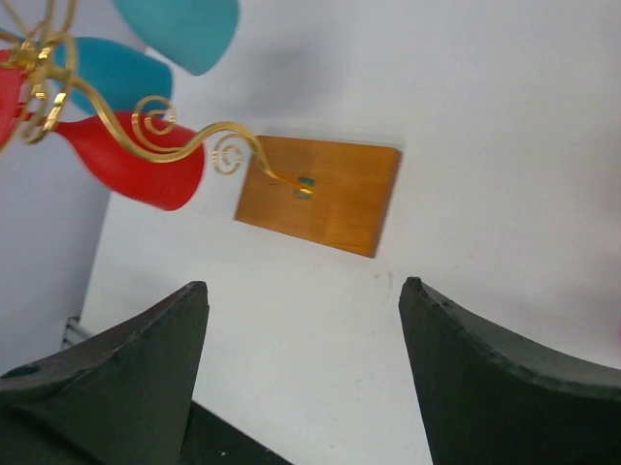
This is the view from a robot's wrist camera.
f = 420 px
- Please report the distance between the lens and the point at [374, 173]. (in cm) No need to be exact. Tell me briefly.
- That's 45 centimeters.
- Would the point at [455, 33] be farther from the viewpoint than the point at [136, 387]?
- yes
- Which of the point at [258, 400] and the point at [501, 275] is at the front, depth-wise? Tell me briefly.
- That would be the point at [501, 275].
